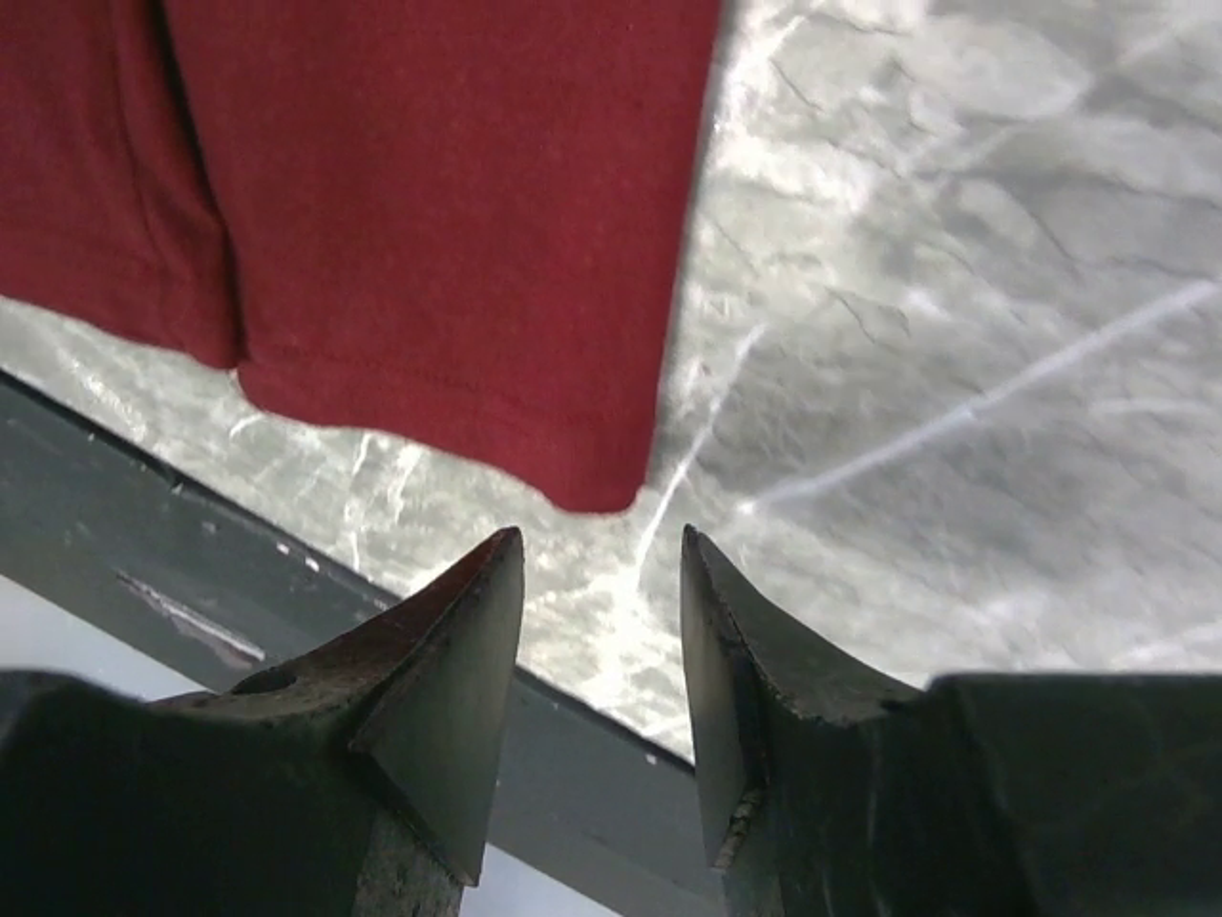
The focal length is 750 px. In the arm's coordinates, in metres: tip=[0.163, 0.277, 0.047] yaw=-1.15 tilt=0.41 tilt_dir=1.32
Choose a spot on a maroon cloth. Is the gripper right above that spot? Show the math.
Maroon cloth: pixel (392, 209)
Going straight down, the gripper lands at: (654, 448)
Offset right in the image ≈ -0.058 m
Offset up in the image ≈ 0.051 m
Image right, in the arm's axes = (cos(yaw), sin(yaw)) = (cos(-1.15), sin(-1.15)) = (0.408, -0.913)
Image up, in the arm's axes = (-sin(yaw), cos(yaw)) = (0.913, 0.408)
Move = offset right × image right + offset up × image up = -0.058 × (0.408, -0.913) + 0.051 × (0.913, 0.408) = (0.023, 0.074) m
New position = tip + move = (0.163, 0.277) + (0.023, 0.074) = (0.186, 0.351) m
Distance to move = √(0.023² + 0.074²) = 0.077 m
Lined up (within 0.02 m)? 0.077 ≥ 0.02, so no
